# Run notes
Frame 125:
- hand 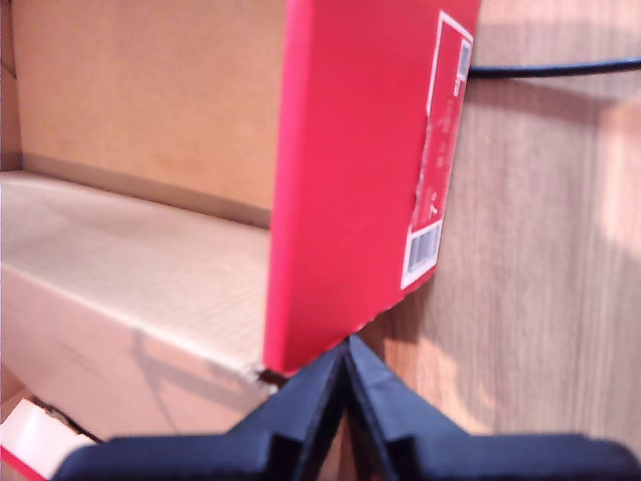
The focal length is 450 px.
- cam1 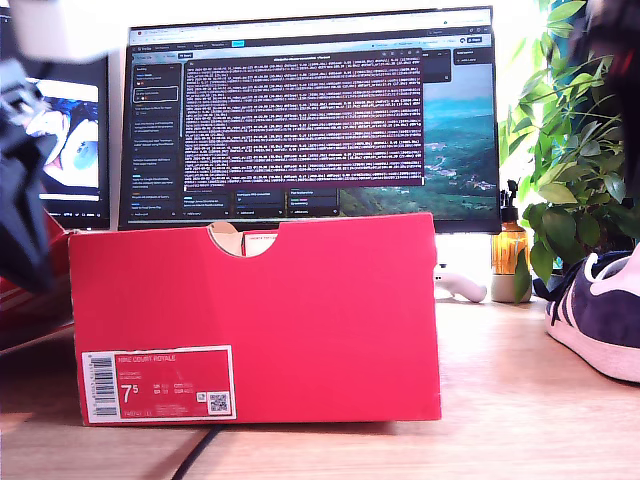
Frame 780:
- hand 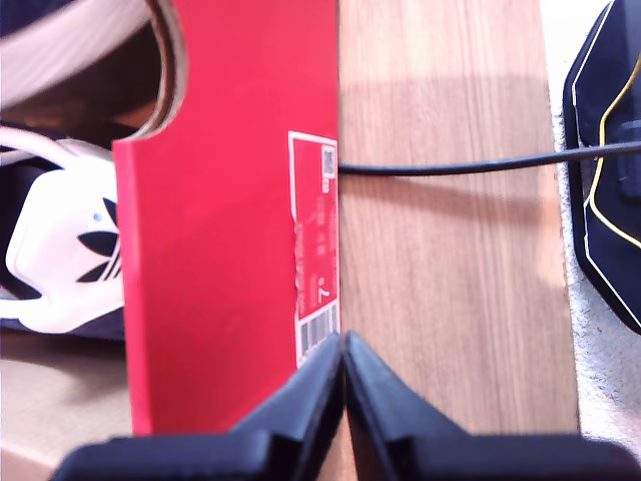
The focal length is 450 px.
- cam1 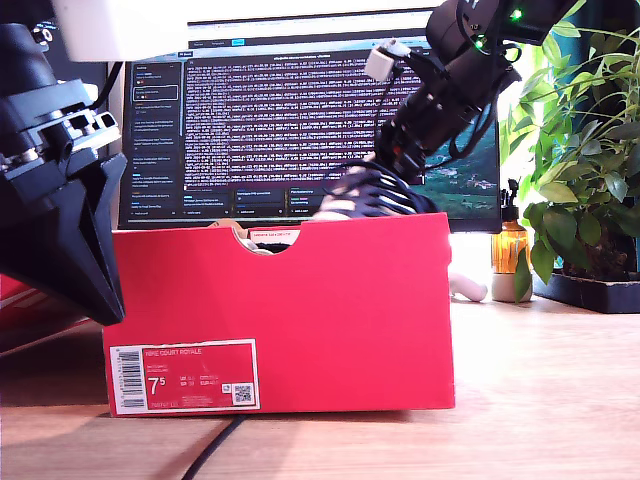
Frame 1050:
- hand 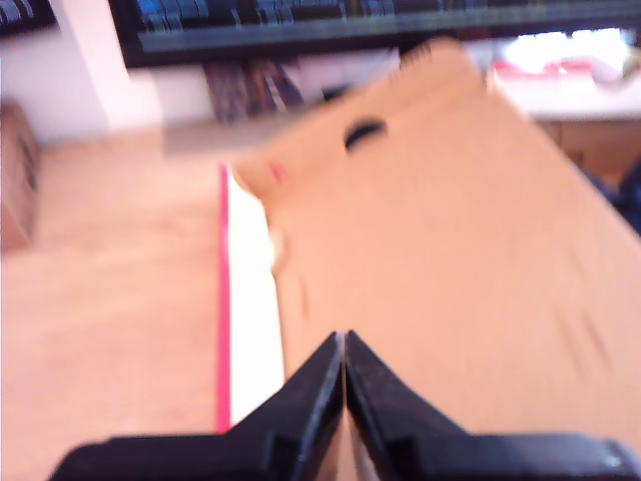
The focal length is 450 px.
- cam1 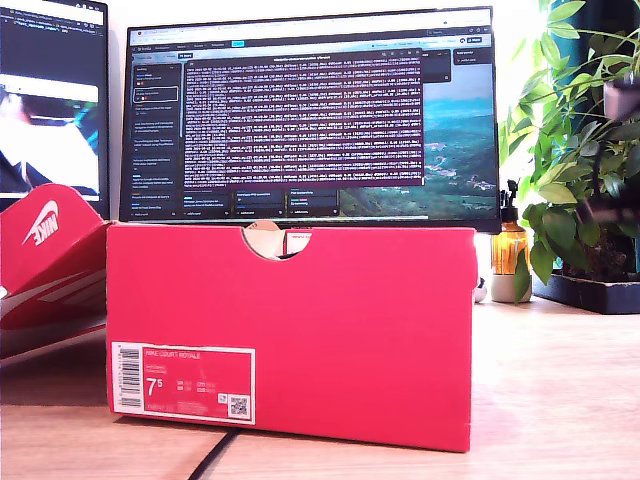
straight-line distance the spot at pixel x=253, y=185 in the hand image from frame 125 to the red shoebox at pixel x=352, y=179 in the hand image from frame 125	128 mm.
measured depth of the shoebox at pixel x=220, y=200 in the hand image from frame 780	123 mm.
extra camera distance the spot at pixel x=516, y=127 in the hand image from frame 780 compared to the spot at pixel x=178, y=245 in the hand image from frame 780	64 mm.
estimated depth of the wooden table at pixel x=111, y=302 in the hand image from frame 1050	322 mm.
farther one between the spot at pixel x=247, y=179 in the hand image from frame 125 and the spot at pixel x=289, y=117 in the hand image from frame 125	The spot at pixel x=247, y=179 in the hand image from frame 125.
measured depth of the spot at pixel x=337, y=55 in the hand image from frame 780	198 mm.
